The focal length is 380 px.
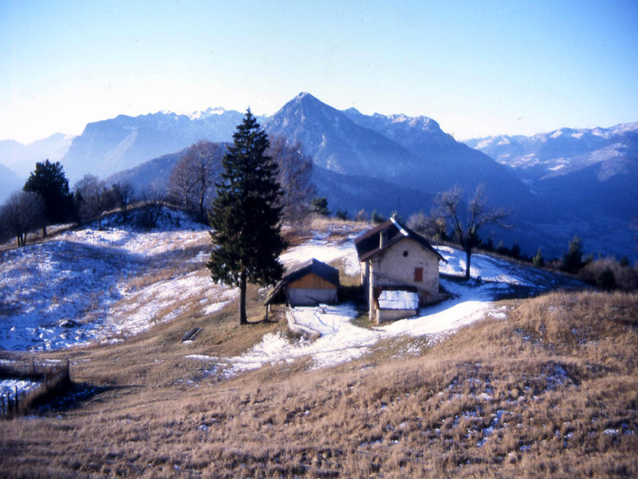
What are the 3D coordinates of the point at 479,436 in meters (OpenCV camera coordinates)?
(4.48, 5.48, 10.69)

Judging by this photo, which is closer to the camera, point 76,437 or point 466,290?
point 76,437

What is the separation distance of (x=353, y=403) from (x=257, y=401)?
391 centimetres

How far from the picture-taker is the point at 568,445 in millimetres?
9906

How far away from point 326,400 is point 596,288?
39.3 m

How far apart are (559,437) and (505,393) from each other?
2.49 meters

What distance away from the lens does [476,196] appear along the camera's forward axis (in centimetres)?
3147

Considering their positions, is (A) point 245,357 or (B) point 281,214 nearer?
(A) point 245,357

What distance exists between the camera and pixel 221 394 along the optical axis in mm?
16703

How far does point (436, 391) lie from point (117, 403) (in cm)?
1369

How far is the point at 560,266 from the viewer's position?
57.7 metres

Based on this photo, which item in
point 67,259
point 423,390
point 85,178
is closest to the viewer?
point 423,390

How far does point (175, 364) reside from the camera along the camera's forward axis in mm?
23047

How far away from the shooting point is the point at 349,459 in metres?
9.72

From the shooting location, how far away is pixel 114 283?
1770 inches

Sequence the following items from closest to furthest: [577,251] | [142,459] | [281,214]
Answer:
[142,459] < [281,214] < [577,251]

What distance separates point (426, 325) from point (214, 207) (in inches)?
690

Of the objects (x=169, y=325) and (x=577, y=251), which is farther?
(x=577, y=251)

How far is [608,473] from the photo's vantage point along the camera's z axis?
27.2 feet

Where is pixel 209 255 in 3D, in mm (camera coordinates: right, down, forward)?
(-14093, 1999, 49312)

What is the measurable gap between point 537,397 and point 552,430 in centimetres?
195

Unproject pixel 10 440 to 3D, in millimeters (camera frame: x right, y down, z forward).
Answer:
(-7795, 5072, 9703)

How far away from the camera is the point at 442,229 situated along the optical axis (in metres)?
53.6
